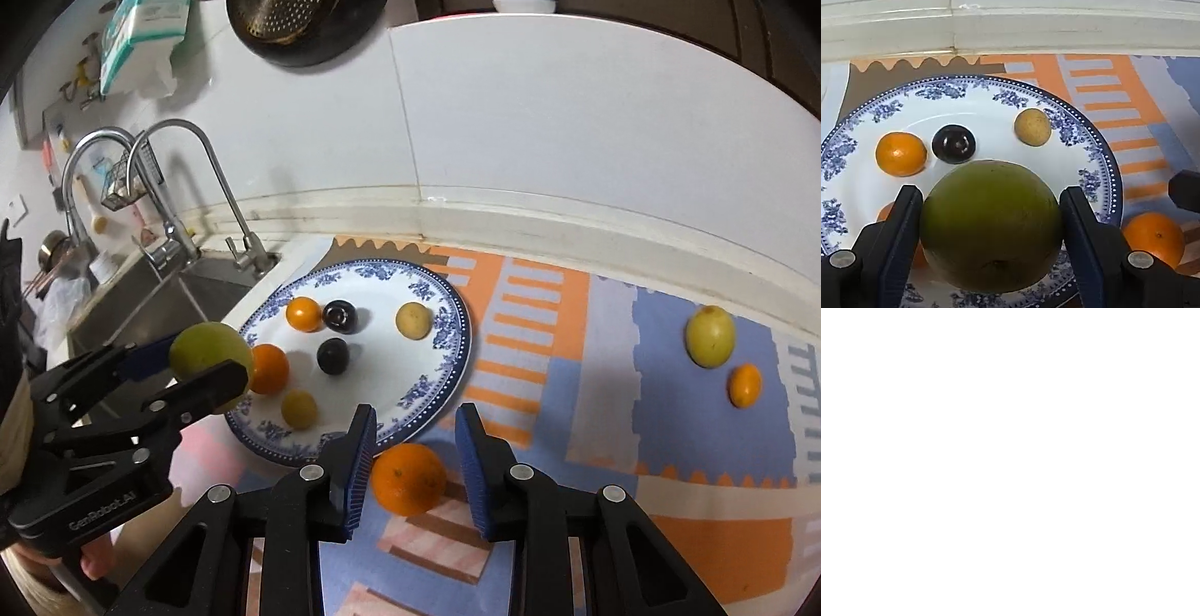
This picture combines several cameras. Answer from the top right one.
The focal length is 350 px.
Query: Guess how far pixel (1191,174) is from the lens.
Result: 0.144 m or so.
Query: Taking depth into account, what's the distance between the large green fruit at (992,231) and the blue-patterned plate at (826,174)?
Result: It's about 0.173 m.
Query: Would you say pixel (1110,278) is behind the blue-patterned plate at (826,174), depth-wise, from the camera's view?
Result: Nope
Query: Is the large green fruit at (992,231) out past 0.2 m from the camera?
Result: Nope
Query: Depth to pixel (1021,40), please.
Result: 0.365 m.
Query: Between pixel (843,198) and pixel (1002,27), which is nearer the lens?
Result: Pixel (843,198) is in front.
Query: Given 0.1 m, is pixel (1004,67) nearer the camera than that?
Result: Nope
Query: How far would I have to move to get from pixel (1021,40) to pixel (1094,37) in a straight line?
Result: Approximately 0.087 m.
